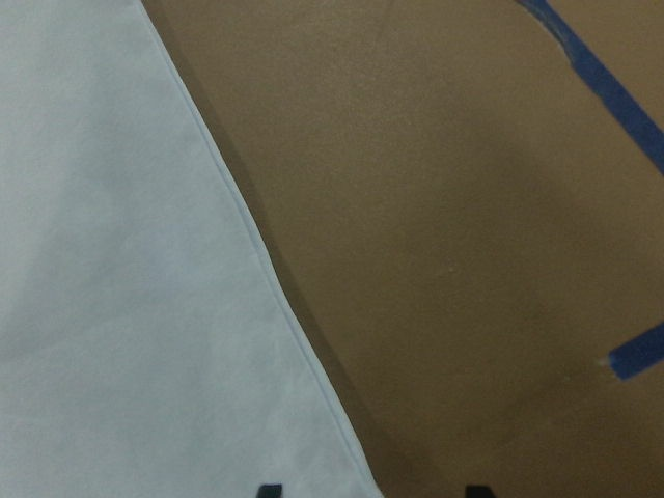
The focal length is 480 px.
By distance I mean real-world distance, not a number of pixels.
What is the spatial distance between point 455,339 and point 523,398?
30 millimetres

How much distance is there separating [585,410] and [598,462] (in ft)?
0.05

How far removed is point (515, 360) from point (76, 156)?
0.699 ft

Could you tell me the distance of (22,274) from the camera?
0.22 meters

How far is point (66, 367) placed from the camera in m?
0.20

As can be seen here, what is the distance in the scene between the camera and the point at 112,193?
219mm

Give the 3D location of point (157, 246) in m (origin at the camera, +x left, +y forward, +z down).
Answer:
(0.076, 0.208, 0.000)

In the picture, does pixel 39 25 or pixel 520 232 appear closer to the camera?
pixel 520 232

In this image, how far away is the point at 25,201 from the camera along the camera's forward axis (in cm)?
22.8

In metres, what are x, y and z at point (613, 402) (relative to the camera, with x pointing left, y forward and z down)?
(-0.094, 0.161, 0.052)

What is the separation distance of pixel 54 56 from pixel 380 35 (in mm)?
169

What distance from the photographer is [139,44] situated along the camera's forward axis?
0.24 metres

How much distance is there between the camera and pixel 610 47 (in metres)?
0.19

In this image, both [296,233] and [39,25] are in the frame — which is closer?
[296,233]

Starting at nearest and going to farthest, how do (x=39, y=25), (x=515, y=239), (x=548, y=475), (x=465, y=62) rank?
(x=548, y=475)
(x=515, y=239)
(x=465, y=62)
(x=39, y=25)

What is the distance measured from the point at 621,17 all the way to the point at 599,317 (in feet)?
0.40

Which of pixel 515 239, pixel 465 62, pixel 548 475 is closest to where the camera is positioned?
pixel 548 475

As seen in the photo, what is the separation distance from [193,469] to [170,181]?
121mm

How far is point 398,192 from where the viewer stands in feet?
0.64

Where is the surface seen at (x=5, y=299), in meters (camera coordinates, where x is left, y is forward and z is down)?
(0.149, 0.217, 0.024)

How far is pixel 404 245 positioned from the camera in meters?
0.19

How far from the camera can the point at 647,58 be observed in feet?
0.61

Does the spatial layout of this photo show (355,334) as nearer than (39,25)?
Yes
